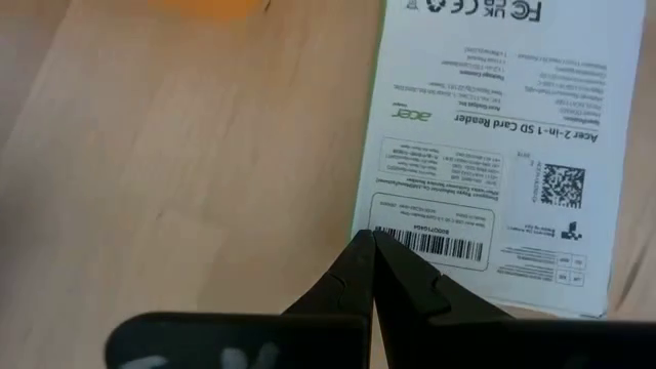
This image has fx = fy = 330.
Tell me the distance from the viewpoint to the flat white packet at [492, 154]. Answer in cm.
Approximately 11.1cm.
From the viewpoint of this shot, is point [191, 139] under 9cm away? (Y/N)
N
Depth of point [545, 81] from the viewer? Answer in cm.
Estimated at 12.4cm.
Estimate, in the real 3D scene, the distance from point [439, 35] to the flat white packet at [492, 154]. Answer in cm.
5.1cm
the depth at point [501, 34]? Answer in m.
Somewhere near 0.126m.
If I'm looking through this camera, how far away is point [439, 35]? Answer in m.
Looks like 0.126m.
